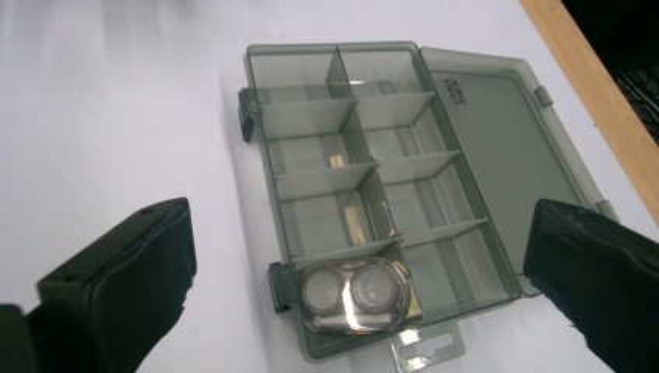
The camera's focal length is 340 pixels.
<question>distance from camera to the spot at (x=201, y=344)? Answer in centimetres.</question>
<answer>18.8 centimetres</answer>
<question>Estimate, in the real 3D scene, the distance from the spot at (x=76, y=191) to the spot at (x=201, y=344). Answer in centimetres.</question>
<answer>12.0 centimetres</answer>
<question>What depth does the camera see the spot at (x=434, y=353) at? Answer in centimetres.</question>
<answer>17.9 centimetres</answer>
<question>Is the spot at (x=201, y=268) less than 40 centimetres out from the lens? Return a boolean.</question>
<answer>True</answer>
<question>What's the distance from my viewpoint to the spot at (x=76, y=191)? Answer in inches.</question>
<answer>8.1 inches</answer>
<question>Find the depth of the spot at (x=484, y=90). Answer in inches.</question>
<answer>11.8 inches</answer>
